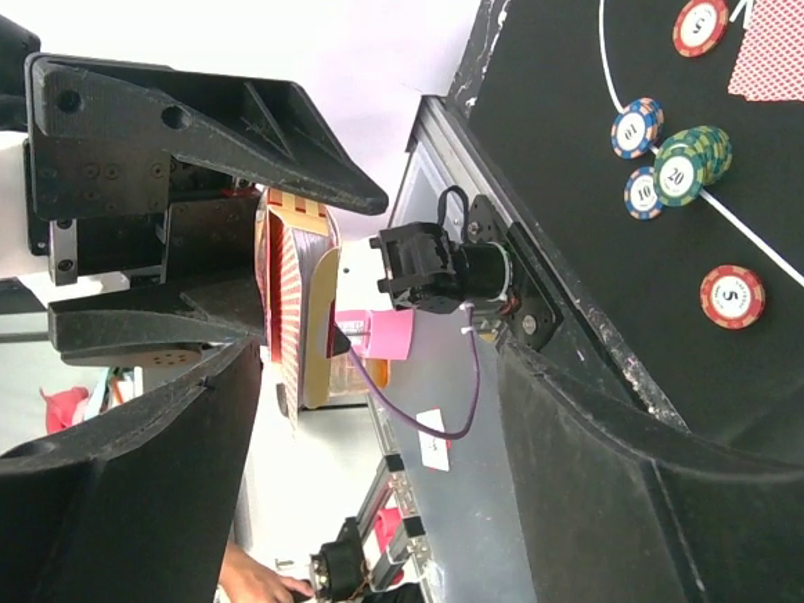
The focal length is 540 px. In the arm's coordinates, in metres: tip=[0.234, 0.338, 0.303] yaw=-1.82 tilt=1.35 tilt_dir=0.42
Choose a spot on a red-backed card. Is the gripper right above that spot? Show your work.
Red-backed card: pixel (779, 64)
Where the gripper would land: right of the image
Offset right in the image ≈ -0.078 m
Offset up in the image ≈ 0.148 m
Image right, in the arm's axes = (cos(yaw), sin(yaw)) = (cos(-1.82), sin(-1.82)) = (-0.247, -0.969)
Image up, in the arm's axes = (-sin(yaw), cos(yaw)) = (0.969, -0.247)
Move = offset right * image right + offset up * image up = -0.078 * (-0.247, -0.969) + 0.148 * (0.969, -0.247) = (0.163, 0.039) m
New position = tip + move = (0.234, 0.338) + (0.163, 0.039) = (0.397, 0.377) m
Distance to move = sqrt(0.163^2 + 0.039^2) = 0.168 m
Lined up (within 0.02 m)? 0.168 >= 0.02, so no
